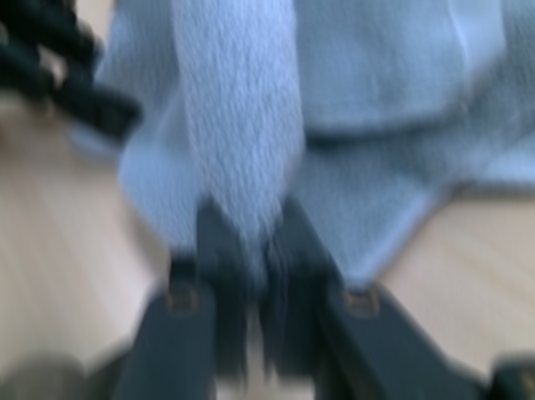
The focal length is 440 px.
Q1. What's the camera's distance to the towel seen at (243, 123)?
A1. 10.5 centimetres

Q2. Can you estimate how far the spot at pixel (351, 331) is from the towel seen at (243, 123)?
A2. 5.7 centimetres

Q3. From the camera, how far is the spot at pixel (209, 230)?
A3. 9.2 centimetres

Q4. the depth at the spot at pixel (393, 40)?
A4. 16.6 centimetres

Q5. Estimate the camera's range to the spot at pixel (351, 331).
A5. 6.6 centimetres

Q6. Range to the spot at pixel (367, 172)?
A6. 17.5 centimetres

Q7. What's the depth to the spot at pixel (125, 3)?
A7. 18.6 centimetres

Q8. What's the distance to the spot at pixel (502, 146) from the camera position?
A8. 18.9 centimetres

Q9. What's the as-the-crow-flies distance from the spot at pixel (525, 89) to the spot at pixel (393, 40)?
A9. 5.6 centimetres

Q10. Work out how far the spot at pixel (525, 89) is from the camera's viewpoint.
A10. 18.0 centimetres

